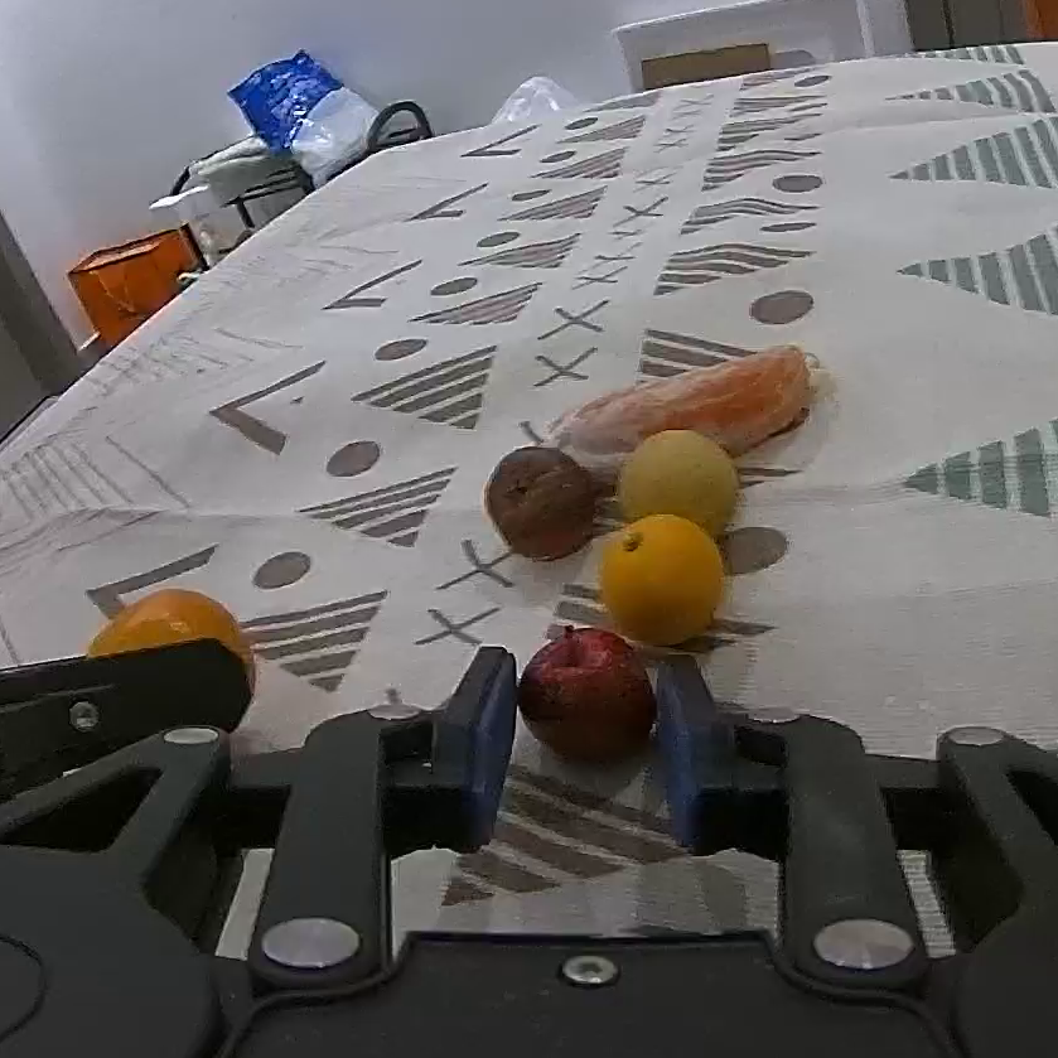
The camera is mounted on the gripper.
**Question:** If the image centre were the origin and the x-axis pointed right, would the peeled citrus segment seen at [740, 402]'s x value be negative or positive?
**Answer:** positive

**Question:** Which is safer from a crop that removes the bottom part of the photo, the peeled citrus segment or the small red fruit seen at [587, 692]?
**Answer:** the peeled citrus segment

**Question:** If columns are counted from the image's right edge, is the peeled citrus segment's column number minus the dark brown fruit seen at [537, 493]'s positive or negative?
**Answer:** negative

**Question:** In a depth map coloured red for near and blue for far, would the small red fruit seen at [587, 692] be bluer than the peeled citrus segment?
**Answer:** no

